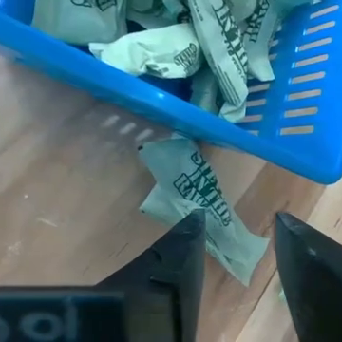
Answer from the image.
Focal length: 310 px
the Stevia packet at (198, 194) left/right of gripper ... Left
